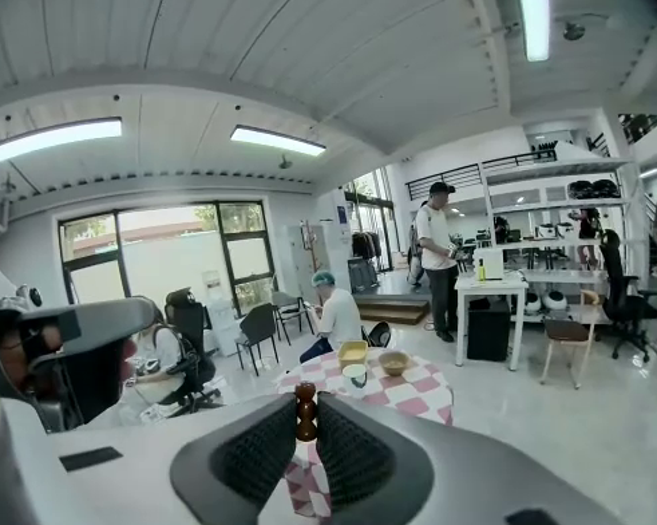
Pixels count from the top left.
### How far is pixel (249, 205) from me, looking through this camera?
I'd estimate 3.79 m.

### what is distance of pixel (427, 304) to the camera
3.16 m from the camera.

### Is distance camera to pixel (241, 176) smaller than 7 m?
Yes.

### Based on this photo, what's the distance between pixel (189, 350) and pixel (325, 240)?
3.49 m

